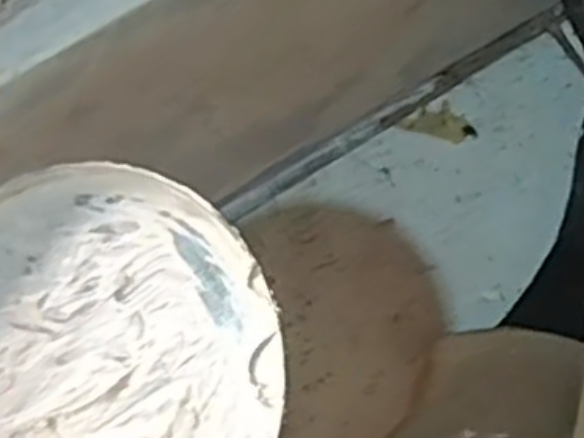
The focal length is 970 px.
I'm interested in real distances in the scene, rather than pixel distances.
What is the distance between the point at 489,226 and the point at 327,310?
12.0cm

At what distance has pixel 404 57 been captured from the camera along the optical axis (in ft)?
1.978

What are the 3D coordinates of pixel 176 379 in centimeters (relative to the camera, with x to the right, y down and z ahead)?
(-4.2, 5.9, 35.3)

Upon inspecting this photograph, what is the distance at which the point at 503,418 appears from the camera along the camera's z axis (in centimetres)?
50.4

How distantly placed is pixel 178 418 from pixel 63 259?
7.6 centimetres

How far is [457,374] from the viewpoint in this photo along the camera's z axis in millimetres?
537

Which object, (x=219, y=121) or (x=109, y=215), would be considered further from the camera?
(x=219, y=121)

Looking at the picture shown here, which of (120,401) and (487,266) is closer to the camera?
(120,401)

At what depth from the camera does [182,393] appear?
1.154 ft

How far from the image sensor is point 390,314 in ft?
2.021

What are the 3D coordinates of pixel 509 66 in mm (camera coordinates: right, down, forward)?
(148, -103, 660)

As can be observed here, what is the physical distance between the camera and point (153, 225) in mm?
363

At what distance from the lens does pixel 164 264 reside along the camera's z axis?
14.17 inches

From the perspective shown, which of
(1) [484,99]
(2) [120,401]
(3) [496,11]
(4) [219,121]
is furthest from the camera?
(1) [484,99]

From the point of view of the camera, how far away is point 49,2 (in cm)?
35.5

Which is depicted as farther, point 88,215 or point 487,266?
point 487,266

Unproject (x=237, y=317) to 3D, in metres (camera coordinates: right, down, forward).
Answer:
(-0.020, 0.036, 0.351)

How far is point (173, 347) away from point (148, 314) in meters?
0.016

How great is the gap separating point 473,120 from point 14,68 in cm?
37.2

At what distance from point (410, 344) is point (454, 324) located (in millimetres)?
32

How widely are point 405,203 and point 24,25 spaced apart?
0.333 meters

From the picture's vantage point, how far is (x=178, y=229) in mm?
361

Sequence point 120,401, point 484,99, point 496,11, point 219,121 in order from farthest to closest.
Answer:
point 484,99, point 496,11, point 219,121, point 120,401
